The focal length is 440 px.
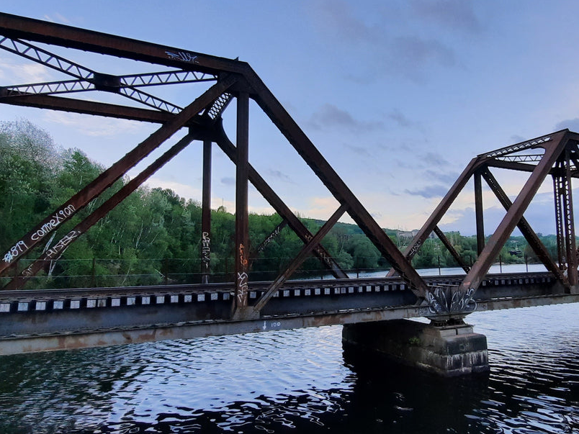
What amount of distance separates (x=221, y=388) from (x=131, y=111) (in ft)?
35.4

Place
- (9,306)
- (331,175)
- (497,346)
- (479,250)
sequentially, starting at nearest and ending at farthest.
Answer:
(9,306)
(331,175)
(497,346)
(479,250)

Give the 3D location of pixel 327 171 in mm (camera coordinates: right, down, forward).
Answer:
(1344, -1514, 14650)

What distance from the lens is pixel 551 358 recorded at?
19.9 meters

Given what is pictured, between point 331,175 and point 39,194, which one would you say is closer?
point 331,175

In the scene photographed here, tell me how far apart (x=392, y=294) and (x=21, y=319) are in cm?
1290

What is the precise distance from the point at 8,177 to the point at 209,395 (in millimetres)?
41823

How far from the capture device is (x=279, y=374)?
18784 mm

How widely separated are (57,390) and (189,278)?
1650 inches

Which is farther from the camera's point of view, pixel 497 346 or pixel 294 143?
pixel 497 346

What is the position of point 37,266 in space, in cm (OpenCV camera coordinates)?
(-768, 154, 1474)

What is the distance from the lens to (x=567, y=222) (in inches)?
823

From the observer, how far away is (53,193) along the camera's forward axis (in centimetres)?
5101

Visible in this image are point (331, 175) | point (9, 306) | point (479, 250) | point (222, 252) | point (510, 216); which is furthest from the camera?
point (222, 252)

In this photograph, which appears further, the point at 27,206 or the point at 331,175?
the point at 27,206

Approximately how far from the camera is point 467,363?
1739 cm

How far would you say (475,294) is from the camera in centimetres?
1993

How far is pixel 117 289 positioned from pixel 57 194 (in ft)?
128

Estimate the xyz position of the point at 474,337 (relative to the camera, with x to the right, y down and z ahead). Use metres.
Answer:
(7.94, 5.10, 17.94)

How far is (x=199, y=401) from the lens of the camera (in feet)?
50.4

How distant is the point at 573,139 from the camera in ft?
68.1

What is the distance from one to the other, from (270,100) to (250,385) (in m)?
10.6

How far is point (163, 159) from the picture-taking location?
17.2 metres
